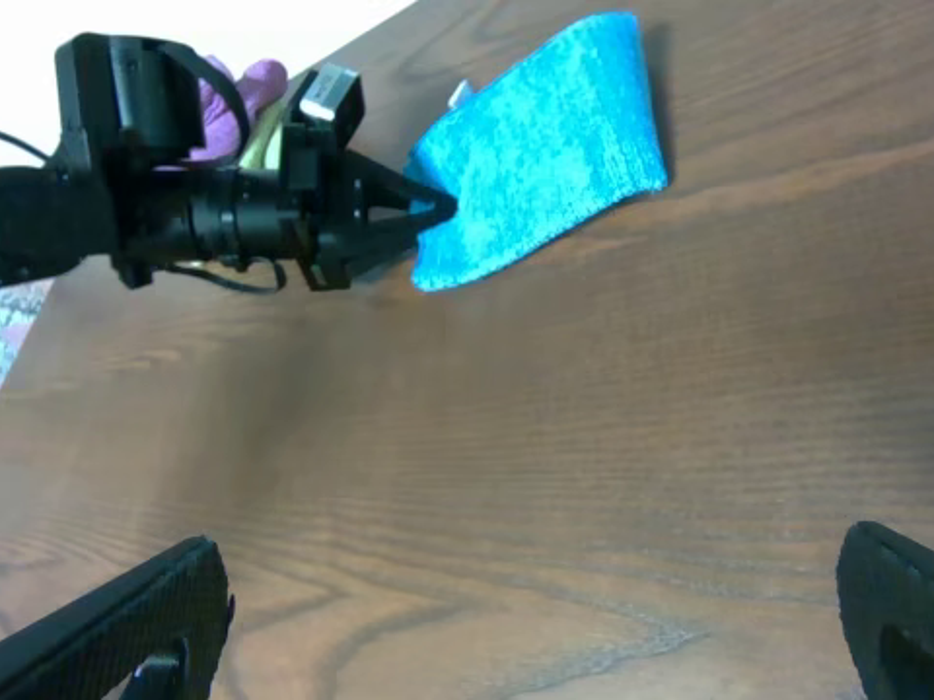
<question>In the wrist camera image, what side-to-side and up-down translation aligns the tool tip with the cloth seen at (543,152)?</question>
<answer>1.3 cm to the right, 2.4 cm up</answer>
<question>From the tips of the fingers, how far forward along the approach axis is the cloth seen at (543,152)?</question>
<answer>about 29.5 cm</answer>
